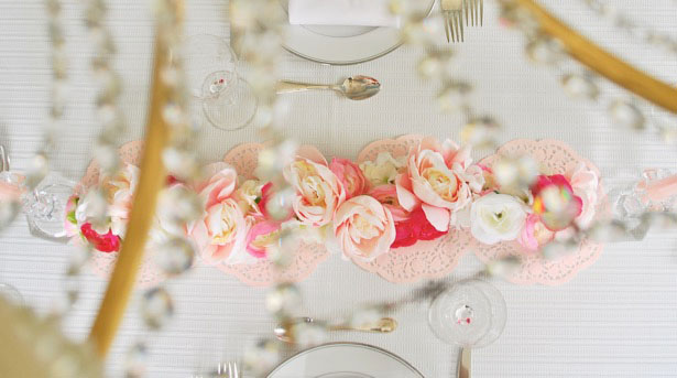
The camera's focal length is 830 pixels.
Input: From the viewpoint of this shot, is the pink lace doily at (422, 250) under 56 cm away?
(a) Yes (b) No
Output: b
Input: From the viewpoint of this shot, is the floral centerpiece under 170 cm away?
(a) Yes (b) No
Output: a
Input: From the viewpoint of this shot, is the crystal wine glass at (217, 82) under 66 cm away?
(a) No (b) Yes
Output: a
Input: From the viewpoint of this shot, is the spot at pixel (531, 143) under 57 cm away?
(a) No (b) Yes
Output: a
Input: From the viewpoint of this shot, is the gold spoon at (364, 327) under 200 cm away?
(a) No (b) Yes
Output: b
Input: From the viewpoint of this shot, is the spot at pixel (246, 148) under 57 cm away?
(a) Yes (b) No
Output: b
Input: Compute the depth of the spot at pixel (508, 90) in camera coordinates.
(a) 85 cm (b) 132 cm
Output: b
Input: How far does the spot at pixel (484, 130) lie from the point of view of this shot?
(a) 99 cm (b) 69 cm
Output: b
